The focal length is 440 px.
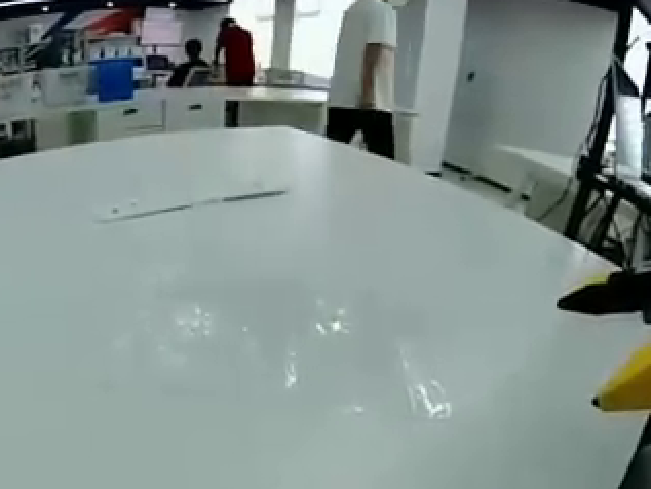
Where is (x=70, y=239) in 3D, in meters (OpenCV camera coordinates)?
(-0.297, -0.018, 0.451)

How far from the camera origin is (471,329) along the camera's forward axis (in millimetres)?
393

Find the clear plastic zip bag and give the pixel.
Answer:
(313, 348)

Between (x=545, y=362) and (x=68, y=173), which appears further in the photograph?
(x=68, y=173)

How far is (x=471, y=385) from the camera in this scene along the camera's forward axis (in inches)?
12.37

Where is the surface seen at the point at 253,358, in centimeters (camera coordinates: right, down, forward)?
(-5.2, 8.2, 30.5)

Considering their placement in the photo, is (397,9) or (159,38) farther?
(159,38)

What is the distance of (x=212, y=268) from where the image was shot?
424 millimetres

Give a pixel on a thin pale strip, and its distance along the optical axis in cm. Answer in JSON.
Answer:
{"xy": [187, 204], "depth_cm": 59.4}

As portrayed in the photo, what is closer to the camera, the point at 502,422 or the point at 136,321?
the point at 502,422

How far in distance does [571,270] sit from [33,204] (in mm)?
840

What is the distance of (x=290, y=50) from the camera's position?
246.23 inches

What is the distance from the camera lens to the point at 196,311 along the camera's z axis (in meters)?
0.351

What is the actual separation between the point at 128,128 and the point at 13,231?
2135 millimetres

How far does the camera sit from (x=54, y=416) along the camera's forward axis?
8.53 inches

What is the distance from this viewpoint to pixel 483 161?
510.4 cm

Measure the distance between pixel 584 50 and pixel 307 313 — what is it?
5.117 meters

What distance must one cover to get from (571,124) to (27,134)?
19.393ft

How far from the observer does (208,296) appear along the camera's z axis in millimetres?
372
